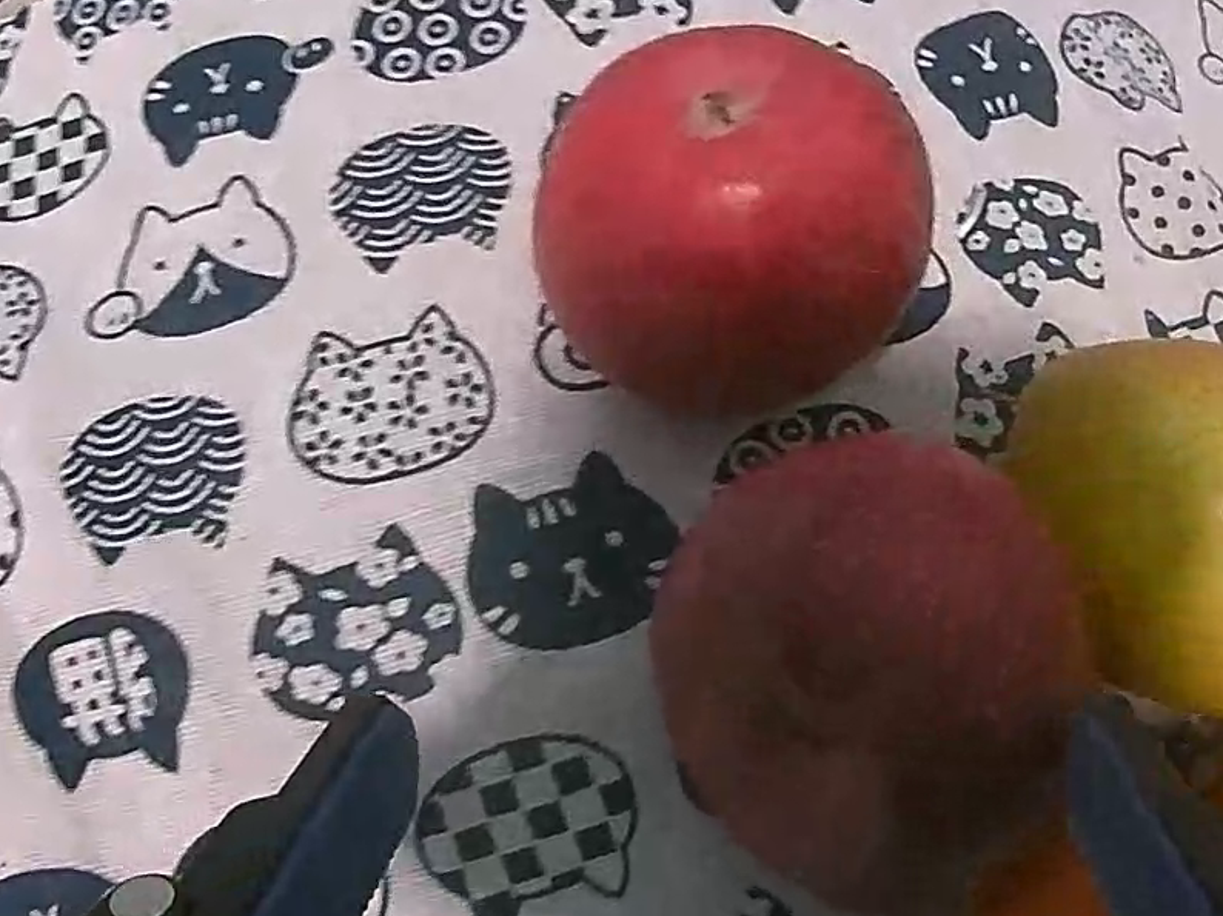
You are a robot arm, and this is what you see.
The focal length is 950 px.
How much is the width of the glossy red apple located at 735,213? 6.9 centimetres
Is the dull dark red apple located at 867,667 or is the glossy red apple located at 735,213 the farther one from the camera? the glossy red apple
